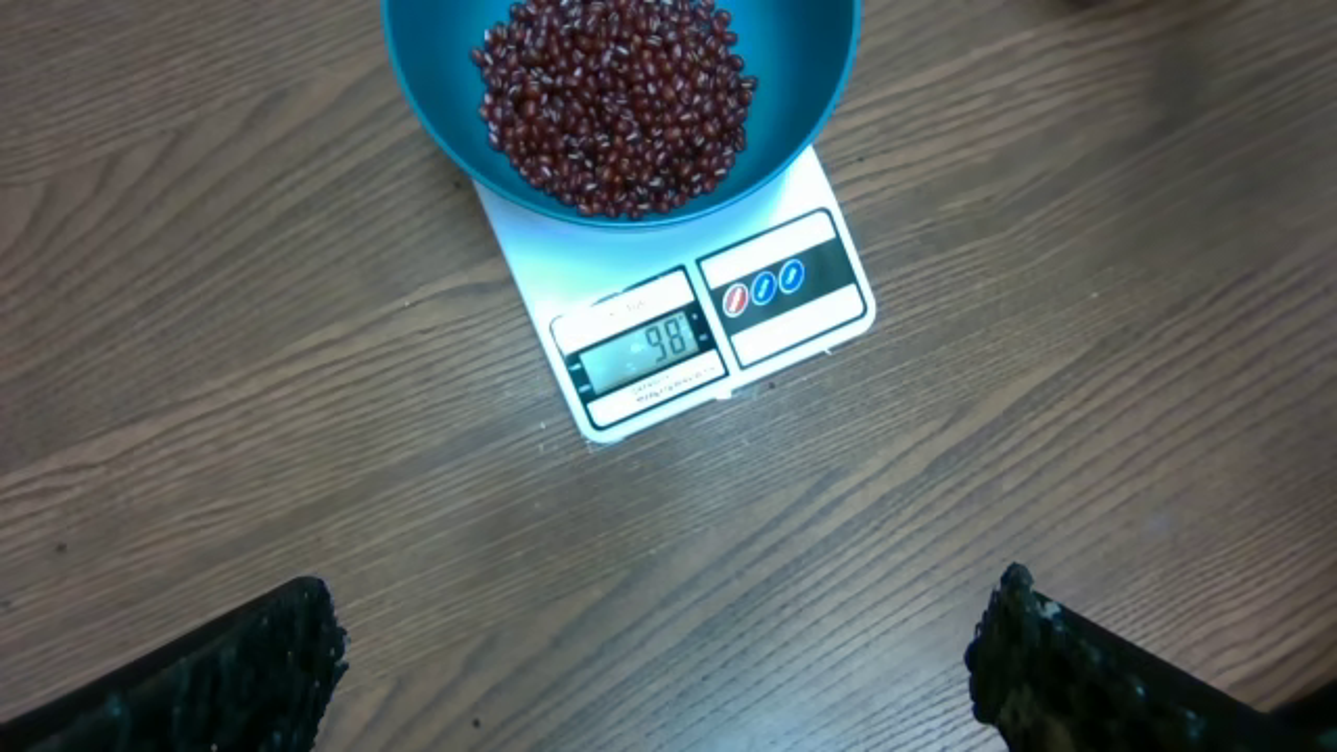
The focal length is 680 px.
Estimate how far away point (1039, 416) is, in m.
0.343
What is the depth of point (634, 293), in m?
0.313
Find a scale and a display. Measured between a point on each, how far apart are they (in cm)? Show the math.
Scale: pixel (679, 310), depth ≈ 31.5 cm
Display: pixel (642, 351), depth ≈ 31.5 cm
Gap across the image ≈ 2.6 cm
Depth gap = 31.5 - 31.5 = 0.0 cm
Total distance = sqrt(gap across the image^2 + depth gap^2) = sqrt(2.6^2 + 0.0^2) = 2.6 cm
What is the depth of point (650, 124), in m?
0.282
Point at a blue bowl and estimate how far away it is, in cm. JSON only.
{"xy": [796, 32], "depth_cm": 28.3}
